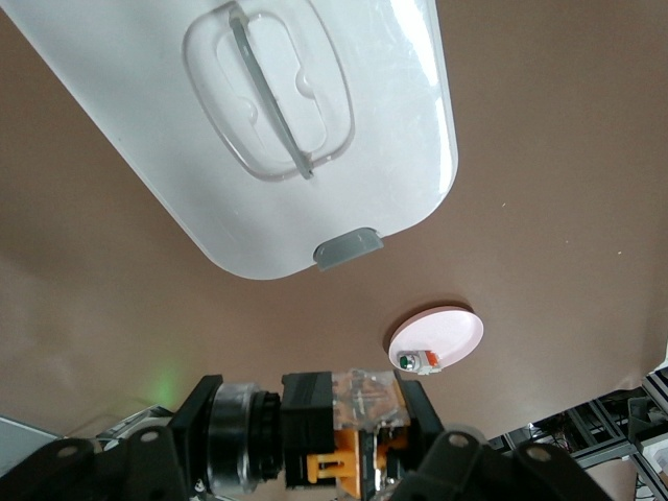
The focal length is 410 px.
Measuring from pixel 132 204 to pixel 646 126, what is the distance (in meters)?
0.664

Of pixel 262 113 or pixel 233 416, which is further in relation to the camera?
pixel 262 113

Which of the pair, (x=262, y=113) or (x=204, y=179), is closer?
(x=262, y=113)

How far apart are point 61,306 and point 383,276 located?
1.509ft

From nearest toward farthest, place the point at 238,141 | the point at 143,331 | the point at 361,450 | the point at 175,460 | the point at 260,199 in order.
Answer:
the point at 175,460
the point at 361,450
the point at 238,141
the point at 260,199
the point at 143,331

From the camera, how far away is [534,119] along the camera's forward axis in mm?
495

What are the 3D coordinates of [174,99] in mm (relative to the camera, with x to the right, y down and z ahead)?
(-105, -101, 261)

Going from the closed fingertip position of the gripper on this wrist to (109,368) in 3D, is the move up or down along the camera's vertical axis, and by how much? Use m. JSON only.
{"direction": "down", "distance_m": 0.124}

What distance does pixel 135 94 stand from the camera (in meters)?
0.254

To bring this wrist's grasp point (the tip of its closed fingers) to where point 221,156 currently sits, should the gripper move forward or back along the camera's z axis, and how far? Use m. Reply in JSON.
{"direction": "forward", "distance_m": 0.127}

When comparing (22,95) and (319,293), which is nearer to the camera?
(22,95)

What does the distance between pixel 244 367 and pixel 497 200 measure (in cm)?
50.3

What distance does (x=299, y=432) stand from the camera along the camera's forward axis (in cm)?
12.2

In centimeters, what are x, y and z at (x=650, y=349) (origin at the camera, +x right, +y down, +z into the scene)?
(76.0, 22.9, 97.3)

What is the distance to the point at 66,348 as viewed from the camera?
1.987ft

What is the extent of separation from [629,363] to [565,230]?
60.8 centimetres

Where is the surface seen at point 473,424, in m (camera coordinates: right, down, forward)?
(0.361, 0.450, 1.068)

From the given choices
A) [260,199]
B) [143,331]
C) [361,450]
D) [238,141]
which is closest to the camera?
[361,450]

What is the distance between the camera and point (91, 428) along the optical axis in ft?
2.485

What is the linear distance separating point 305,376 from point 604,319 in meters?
0.909

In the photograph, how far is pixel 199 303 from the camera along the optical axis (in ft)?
1.951

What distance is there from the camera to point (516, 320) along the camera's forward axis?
2.560ft

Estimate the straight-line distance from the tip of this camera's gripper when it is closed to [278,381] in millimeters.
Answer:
637

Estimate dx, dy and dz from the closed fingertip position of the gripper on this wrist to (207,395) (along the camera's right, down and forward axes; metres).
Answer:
(-0.035, -0.014, -0.025)

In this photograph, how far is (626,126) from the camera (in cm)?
52.8

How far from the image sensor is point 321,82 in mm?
274

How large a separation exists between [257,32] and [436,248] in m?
0.435
